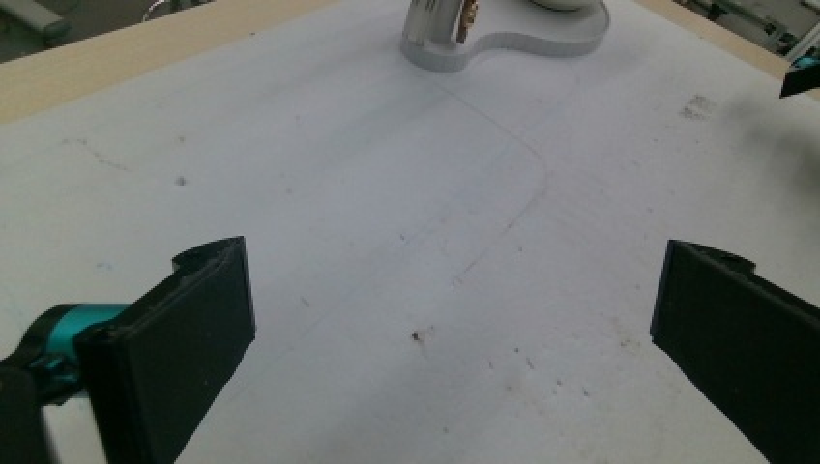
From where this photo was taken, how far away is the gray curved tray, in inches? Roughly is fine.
15
